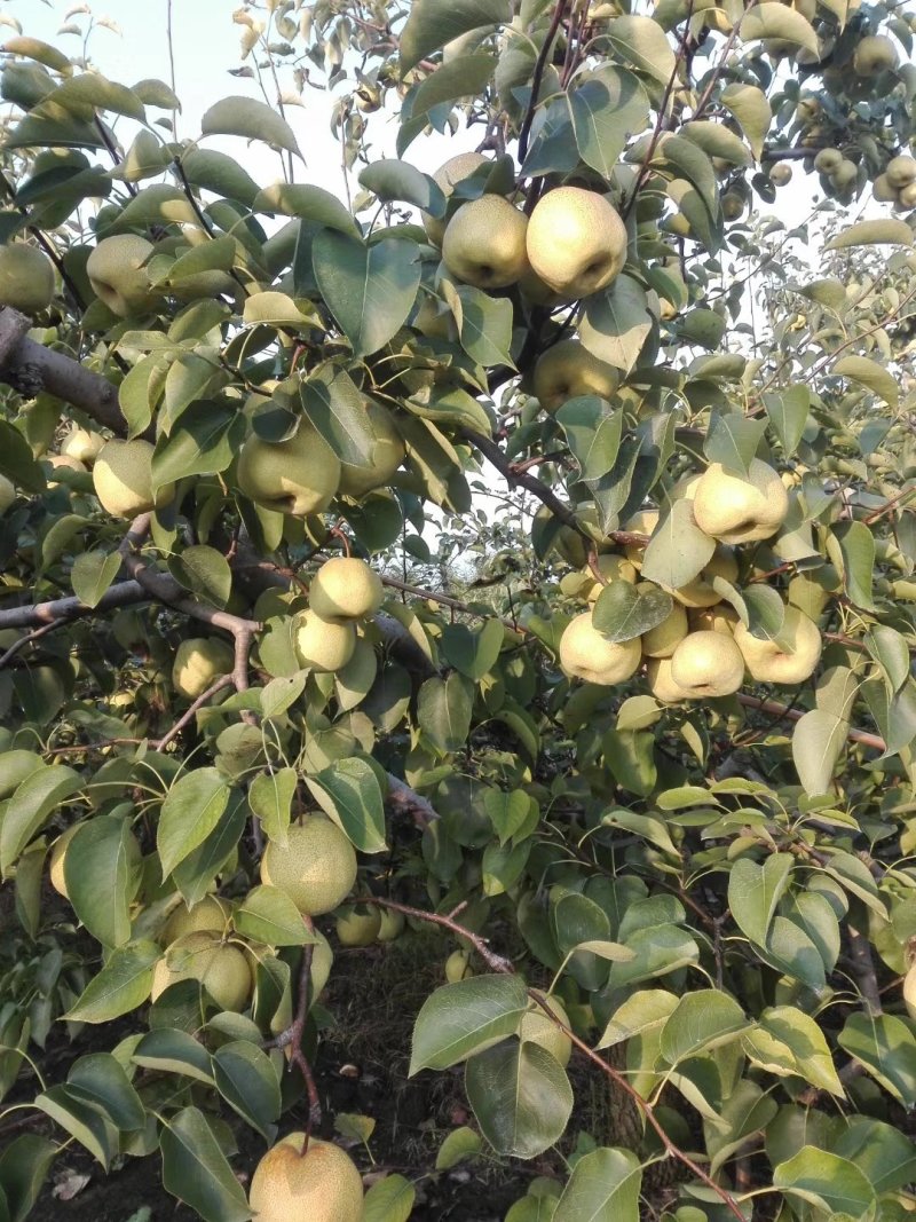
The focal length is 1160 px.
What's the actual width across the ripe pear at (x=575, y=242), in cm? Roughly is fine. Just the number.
7
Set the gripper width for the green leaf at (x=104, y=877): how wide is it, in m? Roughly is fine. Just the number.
0.05
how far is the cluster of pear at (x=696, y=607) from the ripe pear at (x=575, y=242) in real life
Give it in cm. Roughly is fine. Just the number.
35
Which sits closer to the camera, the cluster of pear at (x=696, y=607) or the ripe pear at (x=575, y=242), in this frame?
ripe pear
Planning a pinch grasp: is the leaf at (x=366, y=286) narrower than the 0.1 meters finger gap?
yes
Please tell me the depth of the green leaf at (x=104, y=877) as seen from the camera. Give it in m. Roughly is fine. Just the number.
0.78
